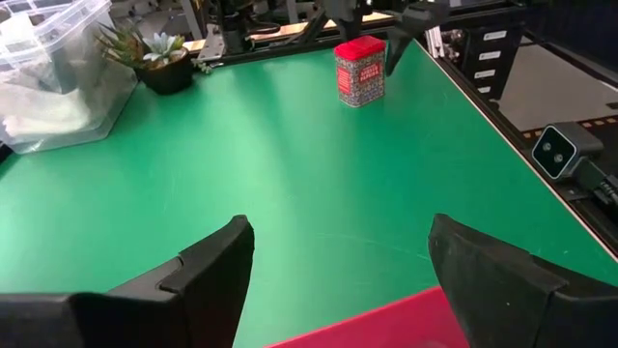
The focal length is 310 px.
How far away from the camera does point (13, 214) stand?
40.5 centimetres

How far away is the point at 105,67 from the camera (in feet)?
1.765

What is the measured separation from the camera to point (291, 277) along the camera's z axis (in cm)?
29.3

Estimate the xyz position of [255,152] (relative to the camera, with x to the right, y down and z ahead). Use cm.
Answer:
(-7.9, -3.5, 43.6)

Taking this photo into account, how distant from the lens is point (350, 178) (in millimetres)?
378

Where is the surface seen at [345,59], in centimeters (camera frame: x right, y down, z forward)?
(4.7, -16.6, 43.9)

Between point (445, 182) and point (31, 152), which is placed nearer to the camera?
point (445, 182)

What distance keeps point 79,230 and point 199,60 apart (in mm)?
412

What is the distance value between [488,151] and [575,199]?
0.102 meters

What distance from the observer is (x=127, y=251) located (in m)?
0.337

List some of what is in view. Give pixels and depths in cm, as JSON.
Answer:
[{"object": "red-lidded tin", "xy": [359, 72], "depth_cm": 44.6}]

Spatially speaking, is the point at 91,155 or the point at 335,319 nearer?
the point at 335,319

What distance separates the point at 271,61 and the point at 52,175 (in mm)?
425

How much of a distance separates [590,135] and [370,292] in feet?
0.873

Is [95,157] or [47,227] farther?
[95,157]

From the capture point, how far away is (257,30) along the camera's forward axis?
0.695 meters

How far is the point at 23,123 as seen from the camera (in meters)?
0.471

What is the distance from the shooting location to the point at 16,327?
0.036 meters
